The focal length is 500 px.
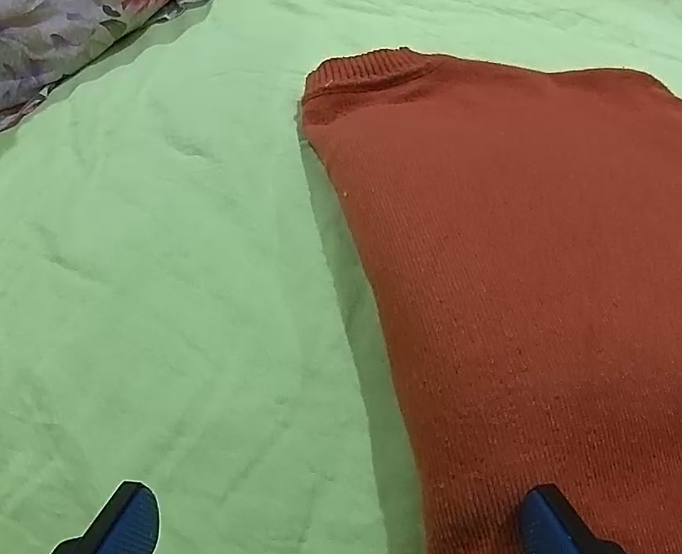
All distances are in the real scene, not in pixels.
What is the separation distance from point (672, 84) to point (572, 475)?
0.456 metres

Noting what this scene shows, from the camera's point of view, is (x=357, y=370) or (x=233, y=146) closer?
(x=357, y=370)

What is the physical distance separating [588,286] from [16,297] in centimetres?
26.4

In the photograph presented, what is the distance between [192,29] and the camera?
1.426ft

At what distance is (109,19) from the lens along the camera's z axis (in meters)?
0.397

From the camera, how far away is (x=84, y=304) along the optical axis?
0.220 m

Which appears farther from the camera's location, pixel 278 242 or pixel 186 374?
pixel 278 242

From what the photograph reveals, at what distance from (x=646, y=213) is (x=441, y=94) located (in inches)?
5.62

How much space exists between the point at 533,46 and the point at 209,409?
0.409m

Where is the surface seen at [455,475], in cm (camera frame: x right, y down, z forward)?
(3.3, 5.5, 13.3)

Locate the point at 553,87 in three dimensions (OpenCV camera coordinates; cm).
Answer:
(13.1, -12.2, 28.4)

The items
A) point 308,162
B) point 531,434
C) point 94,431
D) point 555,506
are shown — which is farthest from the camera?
point 308,162

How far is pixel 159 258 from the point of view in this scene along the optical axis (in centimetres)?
23.7

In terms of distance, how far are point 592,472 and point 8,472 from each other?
214 millimetres

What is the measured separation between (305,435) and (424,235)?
91mm

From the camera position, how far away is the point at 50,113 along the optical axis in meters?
0.358

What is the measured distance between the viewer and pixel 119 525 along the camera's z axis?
3.50 inches

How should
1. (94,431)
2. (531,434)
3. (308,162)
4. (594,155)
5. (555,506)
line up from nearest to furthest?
1. (555,506)
2. (531,434)
3. (94,431)
4. (594,155)
5. (308,162)

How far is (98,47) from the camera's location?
1.337 ft

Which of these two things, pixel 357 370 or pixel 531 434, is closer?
pixel 531 434

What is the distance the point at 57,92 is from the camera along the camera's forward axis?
1.258 ft

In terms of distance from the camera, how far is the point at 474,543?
0.123m

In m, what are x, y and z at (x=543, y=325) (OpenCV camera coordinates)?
(0.068, 0.015, 0.161)
